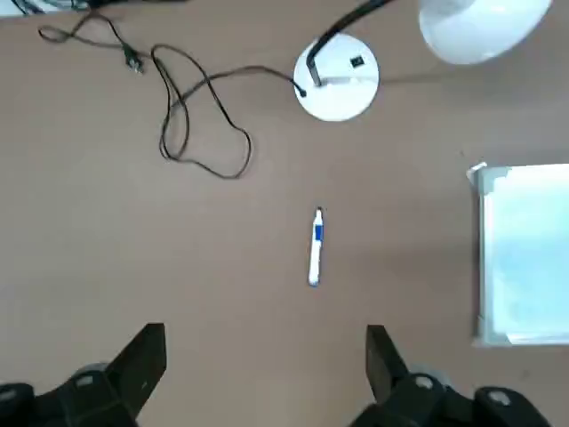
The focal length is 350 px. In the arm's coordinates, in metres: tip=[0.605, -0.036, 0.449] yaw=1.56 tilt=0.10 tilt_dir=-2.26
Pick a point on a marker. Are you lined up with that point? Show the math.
Marker: at (318, 221)
Where the gripper would land: (305, 230)
Error right in the picture ≈ 0.024 m
Error up in the picture ≈ 0.016 m
Picture right, in the arm's axes = (cos(yaw), sin(yaw)) = (cos(1.56), sin(1.56)) = (0.011, 1.000)
Picture up, in the arm's axes = (-sin(yaw), cos(yaw)) = (-1.000, 0.011)
Move = error right · picture right + error up · picture up = 0.024 · (0.011, 1.000) + 0.016 · (-1.000, 0.011) = (-0.016, 0.024) m
Goal = tip + move = (0.605, -0.036) + (-0.016, 0.024) = (0.589, -0.012) m
Length of the move = √((-0.016)² + 0.024²) = 0.029 m
Lined up (within 0.02 m)? 0.029 ≥ 0.02, so no
